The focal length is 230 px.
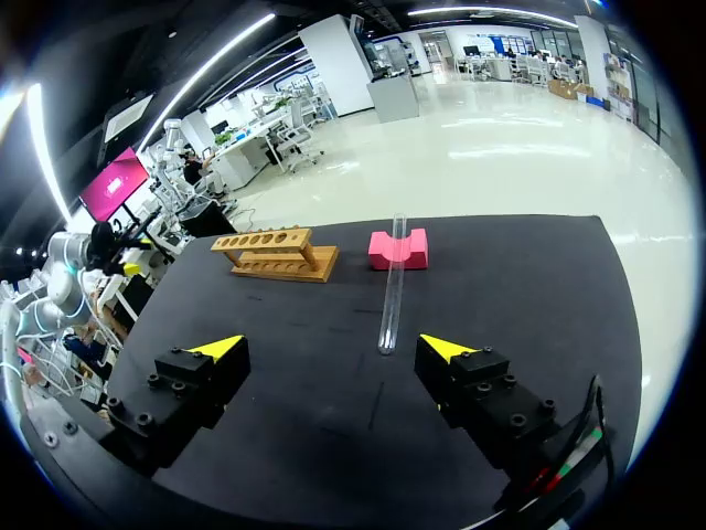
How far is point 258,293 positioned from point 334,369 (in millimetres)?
214

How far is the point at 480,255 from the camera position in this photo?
288 mm

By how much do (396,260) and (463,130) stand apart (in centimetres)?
297.0

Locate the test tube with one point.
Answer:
(391, 293)

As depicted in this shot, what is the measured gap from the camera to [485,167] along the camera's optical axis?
1721 millimetres

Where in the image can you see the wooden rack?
(276, 254)

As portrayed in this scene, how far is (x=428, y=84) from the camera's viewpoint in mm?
4160

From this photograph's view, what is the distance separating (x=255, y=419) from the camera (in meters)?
0.238

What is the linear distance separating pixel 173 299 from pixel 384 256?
1.859 feet

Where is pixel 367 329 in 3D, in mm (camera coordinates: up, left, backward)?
(-90, -36, -281)

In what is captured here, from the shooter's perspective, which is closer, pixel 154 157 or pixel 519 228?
pixel 519 228

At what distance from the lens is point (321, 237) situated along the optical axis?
0.446 metres

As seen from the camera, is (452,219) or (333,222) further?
(333,222)

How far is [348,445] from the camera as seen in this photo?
18.7 cm

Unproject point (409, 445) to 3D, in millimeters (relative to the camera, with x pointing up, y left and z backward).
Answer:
(-186, -70, -167)

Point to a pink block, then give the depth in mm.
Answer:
[416, 252], 293 mm

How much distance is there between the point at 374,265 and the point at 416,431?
23.0cm

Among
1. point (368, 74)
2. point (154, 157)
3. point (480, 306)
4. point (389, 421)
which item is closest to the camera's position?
point (389, 421)

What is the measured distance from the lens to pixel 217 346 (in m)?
0.086

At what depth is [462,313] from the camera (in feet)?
0.807
